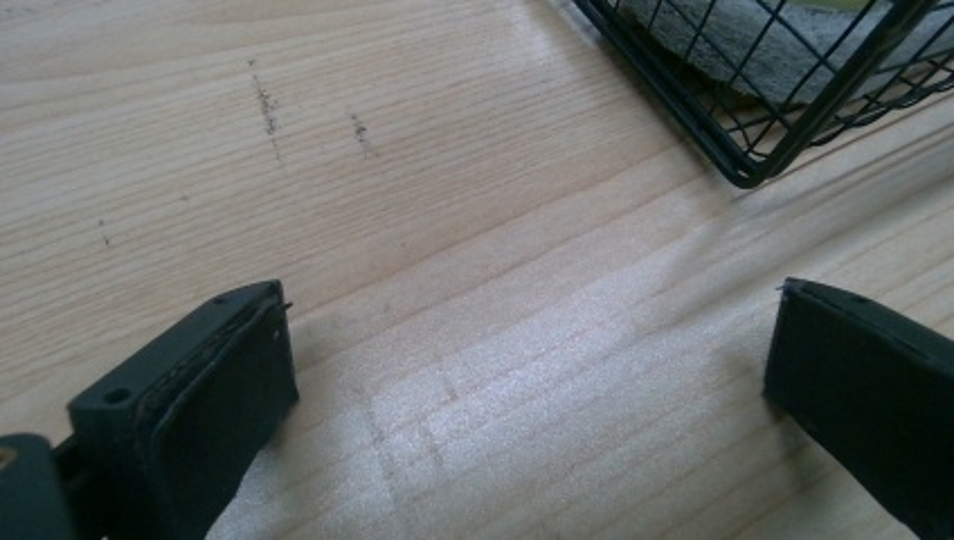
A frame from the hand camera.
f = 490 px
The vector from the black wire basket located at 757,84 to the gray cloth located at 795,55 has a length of 0.4 in.
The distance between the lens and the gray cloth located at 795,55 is 4.2 in.
